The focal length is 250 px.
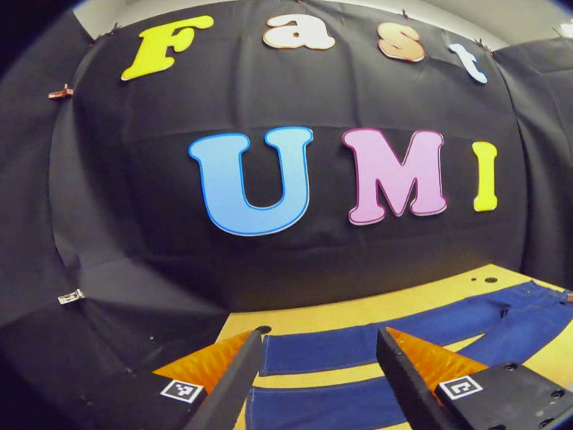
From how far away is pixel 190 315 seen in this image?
65.5 cm

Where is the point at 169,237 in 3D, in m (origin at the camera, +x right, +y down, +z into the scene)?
(-0.318, 0.064, 0.596)

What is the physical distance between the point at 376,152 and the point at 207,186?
1.407 feet

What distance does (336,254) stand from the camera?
645 millimetres

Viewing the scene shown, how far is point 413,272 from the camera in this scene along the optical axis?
0.669m

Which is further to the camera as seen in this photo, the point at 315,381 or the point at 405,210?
the point at 405,210

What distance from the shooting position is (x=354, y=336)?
51.9cm

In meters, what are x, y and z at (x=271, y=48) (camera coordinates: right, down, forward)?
(-0.062, -0.521, 0.522)

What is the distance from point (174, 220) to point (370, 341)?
0.599 m

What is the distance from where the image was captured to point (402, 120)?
0.556m

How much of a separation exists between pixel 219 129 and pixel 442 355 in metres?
0.611

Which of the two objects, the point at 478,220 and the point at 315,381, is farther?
the point at 478,220

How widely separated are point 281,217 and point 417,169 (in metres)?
0.393

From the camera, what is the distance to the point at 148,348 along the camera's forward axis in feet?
1.924

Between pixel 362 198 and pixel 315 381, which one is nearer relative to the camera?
pixel 315 381

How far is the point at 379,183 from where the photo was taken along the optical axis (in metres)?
0.585

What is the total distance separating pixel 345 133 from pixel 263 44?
1.268 feet

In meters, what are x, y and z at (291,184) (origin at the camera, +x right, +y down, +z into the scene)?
(0.010, -0.083, 0.571)

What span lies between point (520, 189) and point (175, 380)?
1095mm

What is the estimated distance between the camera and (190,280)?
640 mm

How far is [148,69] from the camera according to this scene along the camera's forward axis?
501 millimetres
